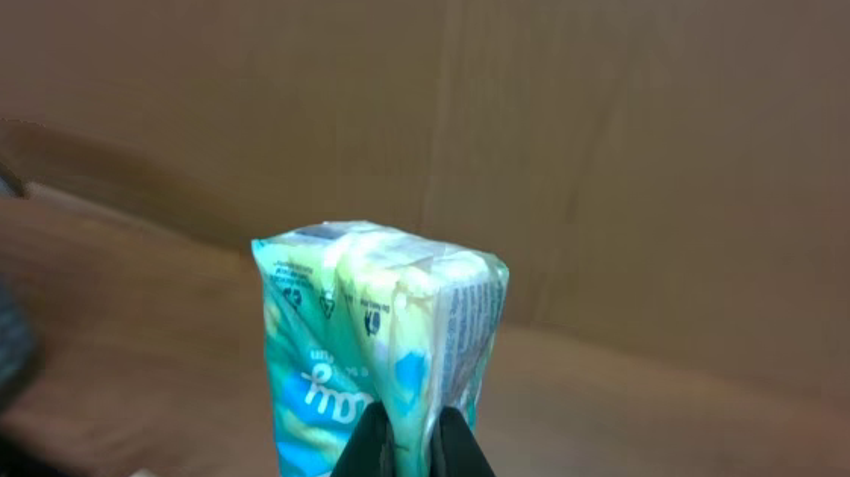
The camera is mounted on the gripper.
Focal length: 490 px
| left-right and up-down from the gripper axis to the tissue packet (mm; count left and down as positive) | [7, -30] |
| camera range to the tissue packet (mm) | 82 |
